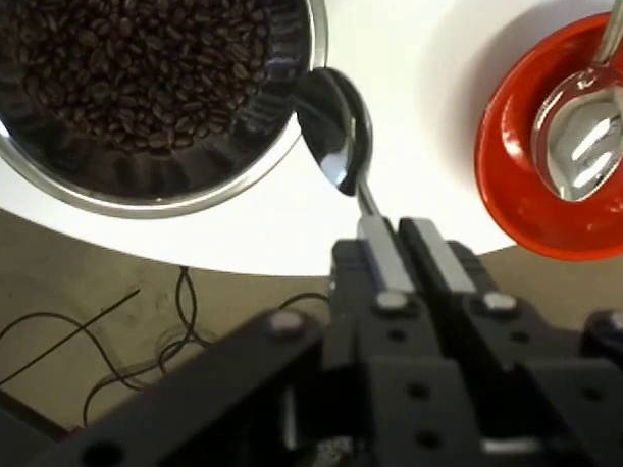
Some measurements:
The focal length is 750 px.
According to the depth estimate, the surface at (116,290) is 60.0 inches from the camera.
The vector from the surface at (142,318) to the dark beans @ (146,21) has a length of 47.5 inches.
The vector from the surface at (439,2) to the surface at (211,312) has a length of 46.7 inches.
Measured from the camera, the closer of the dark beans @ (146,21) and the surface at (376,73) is the dark beans @ (146,21).
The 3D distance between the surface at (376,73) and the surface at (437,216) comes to 4.9 inches.
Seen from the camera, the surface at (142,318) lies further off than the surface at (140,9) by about 45.0 inches.
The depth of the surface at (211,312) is 62.8 inches.
